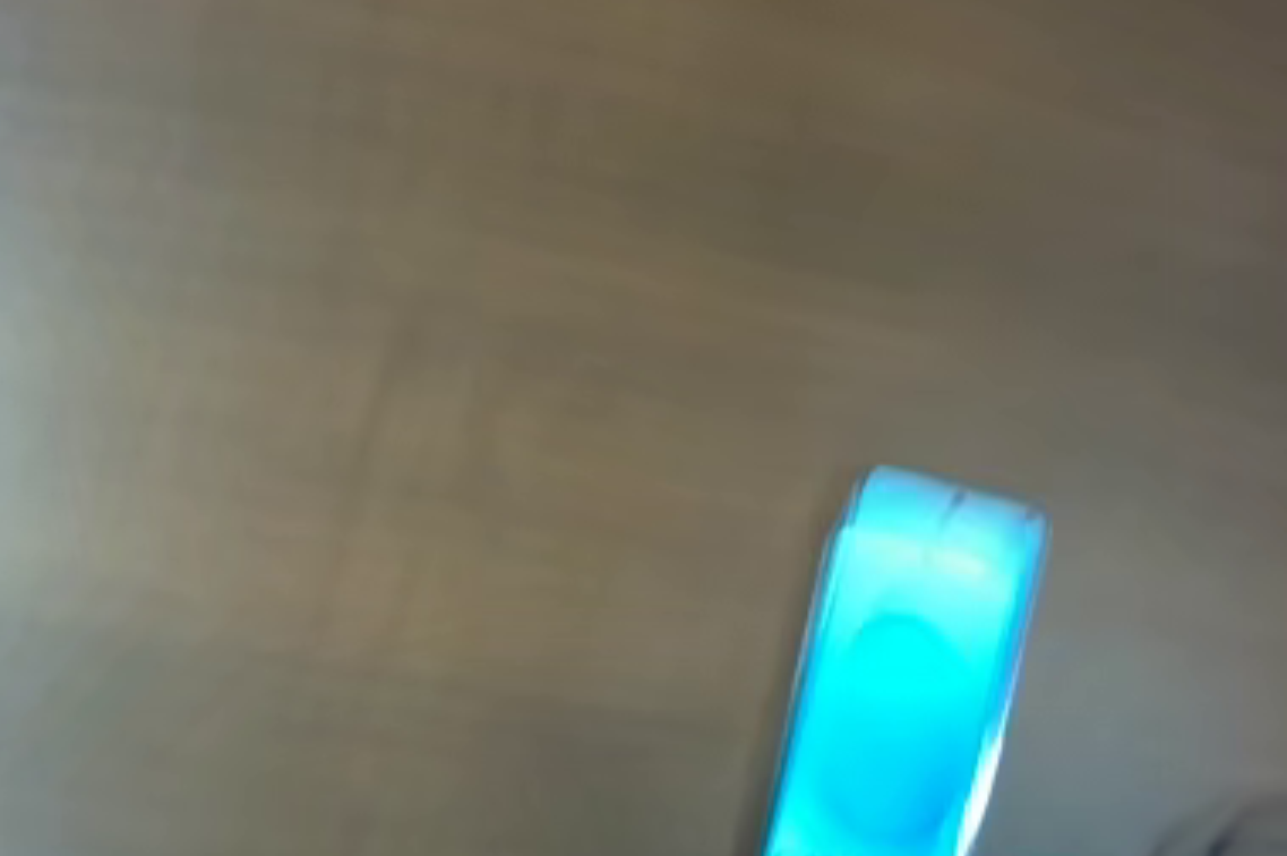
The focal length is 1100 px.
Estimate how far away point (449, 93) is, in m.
0.343
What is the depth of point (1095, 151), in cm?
37.8
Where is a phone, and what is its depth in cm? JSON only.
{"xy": [932, 551], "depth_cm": 35.8}
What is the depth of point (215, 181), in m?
0.332
